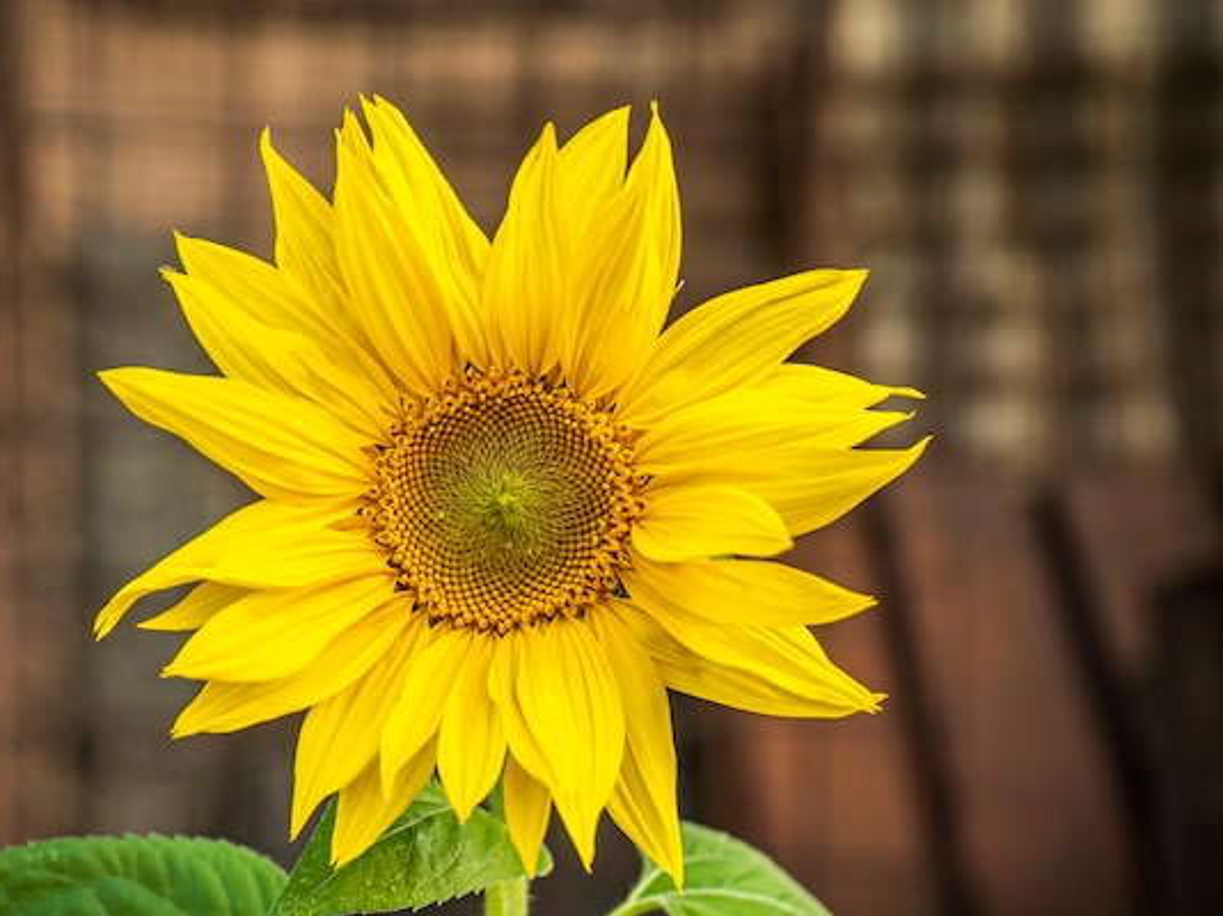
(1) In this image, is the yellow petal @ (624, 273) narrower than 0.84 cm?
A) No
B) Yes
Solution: A) No
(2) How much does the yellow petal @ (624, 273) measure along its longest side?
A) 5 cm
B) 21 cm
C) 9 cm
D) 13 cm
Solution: A) 5 cm
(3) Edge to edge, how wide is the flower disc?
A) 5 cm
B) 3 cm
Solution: A) 5 cm
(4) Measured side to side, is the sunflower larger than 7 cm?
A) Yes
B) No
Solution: A) Yes
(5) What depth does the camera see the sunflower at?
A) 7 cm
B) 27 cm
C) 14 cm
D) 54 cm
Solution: D) 54 cm
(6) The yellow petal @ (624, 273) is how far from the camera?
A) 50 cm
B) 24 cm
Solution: A) 50 cm
